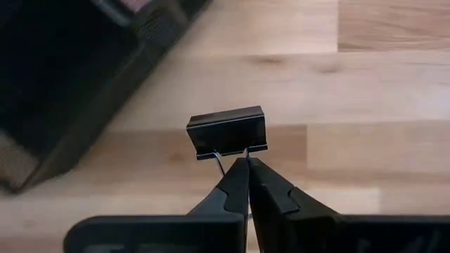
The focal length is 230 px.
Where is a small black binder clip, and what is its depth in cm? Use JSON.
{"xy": [226, 131], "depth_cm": 11.1}
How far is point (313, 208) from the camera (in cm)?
6.0
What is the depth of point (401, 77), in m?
0.141
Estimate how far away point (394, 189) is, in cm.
14.8
